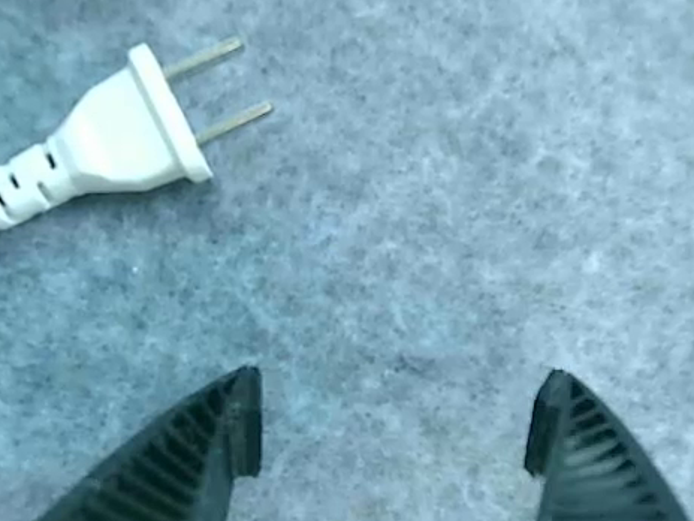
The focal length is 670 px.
Is distance camera to the loose white two-prong plug at [121, 133] smaller than 300mm? Yes or no?
Yes.

Is distance camera to pixel [579, 412] smaller than 80mm? Yes or no?
No.

Is distance camera to pixel [639, 349] smaller than 60mm? Yes or no?
No.

Is distance camera to pixel [400, 395] smaller than 200mm? Yes or no?
Yes.

